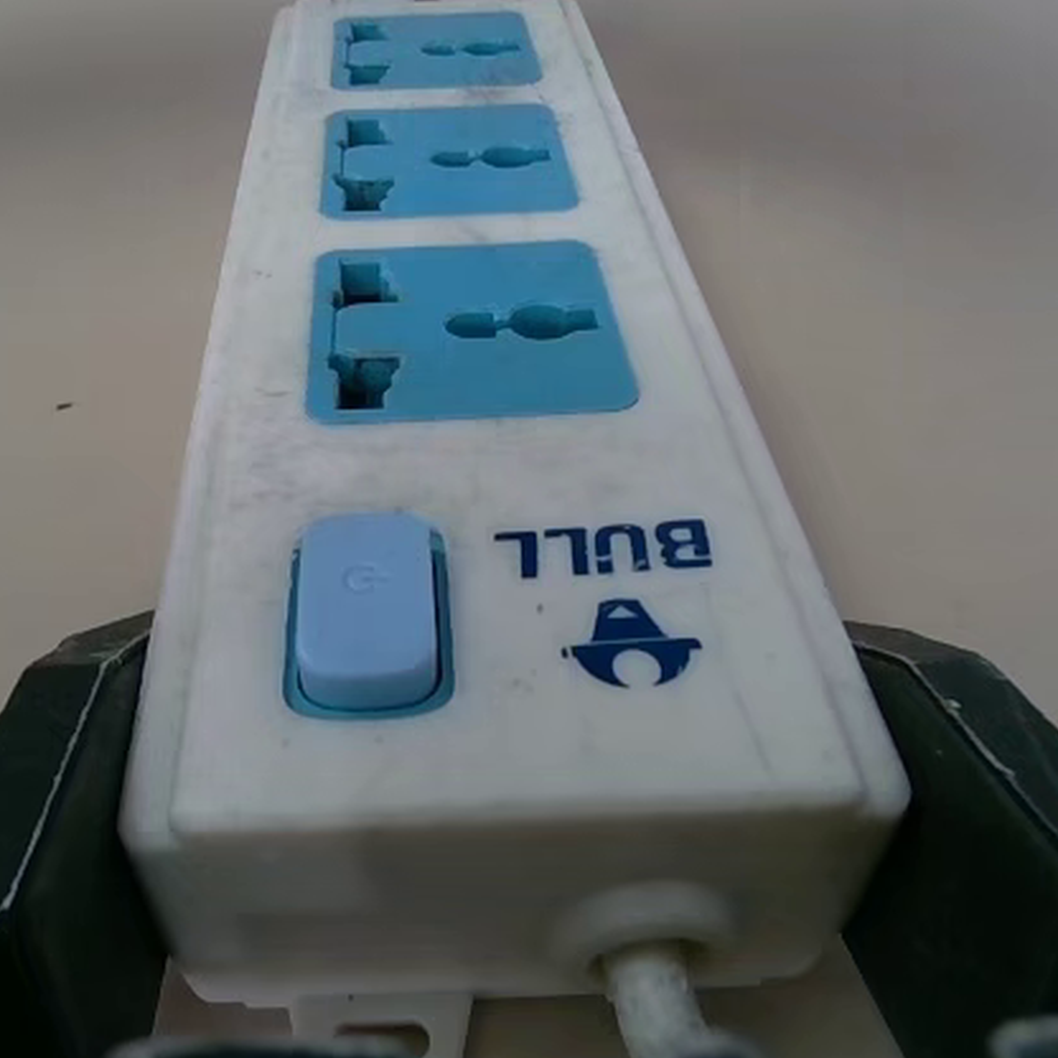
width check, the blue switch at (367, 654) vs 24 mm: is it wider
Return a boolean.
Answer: false
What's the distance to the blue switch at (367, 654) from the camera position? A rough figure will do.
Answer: It's roughly 7 cm from the lens.
